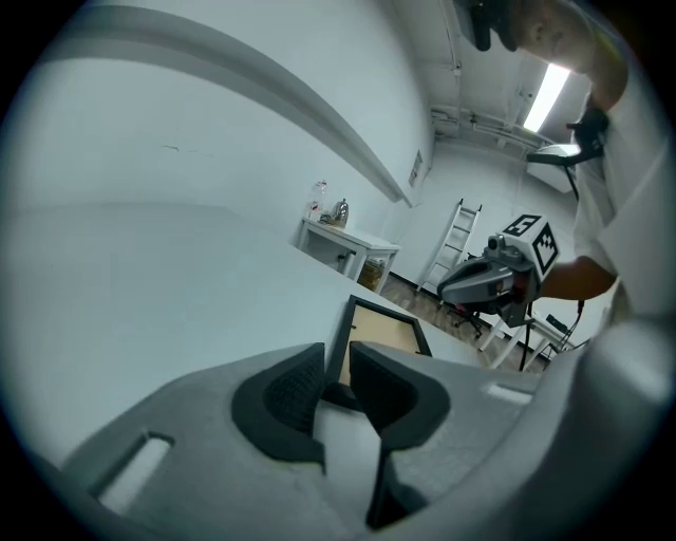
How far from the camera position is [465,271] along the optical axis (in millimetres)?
197

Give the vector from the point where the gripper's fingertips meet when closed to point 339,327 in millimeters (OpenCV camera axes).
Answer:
(-6, 19, 78)

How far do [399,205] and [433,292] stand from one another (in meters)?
1.735

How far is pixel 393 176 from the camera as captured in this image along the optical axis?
5.329 ft

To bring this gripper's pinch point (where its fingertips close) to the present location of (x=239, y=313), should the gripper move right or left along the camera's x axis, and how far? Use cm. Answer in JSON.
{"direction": "left", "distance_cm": 11.2}

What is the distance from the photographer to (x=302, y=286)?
0.248 m

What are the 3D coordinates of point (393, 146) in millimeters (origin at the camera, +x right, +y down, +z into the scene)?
(566, -1242, 1346)

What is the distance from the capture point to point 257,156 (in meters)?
0.679

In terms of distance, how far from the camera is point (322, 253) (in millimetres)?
1511

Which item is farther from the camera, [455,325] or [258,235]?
[455,325]

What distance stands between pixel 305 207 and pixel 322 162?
35.4 cm

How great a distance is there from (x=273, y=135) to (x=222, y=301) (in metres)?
0.937

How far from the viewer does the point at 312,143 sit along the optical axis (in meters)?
0.874

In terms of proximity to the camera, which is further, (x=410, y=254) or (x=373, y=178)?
(x=410, y=254)

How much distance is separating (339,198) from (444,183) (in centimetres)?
252.2

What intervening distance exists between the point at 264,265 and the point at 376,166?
5.526 feet

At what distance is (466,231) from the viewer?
2325mm

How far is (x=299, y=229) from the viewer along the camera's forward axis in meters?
1.169

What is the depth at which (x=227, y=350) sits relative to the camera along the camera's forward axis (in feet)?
0.350

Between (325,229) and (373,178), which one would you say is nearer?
(325,229)

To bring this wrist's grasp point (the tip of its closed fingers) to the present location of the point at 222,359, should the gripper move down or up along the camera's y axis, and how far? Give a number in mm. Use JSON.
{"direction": "down", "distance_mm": 18}

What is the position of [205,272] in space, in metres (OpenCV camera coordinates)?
(-0.186, 0.006, 0.186)

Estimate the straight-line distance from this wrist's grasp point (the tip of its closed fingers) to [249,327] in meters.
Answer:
0.099

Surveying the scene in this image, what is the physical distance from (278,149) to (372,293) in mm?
929

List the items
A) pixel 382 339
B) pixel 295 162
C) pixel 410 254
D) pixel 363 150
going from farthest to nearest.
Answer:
1. pixel 410 254
2. pixel 363 150
3. pixel 295 162
4. pixel 382 339

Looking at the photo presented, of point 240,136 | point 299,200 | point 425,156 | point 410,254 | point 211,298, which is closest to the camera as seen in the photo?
point 211,298

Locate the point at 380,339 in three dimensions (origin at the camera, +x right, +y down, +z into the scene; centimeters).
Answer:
(5.4, 9.1, 18.7)
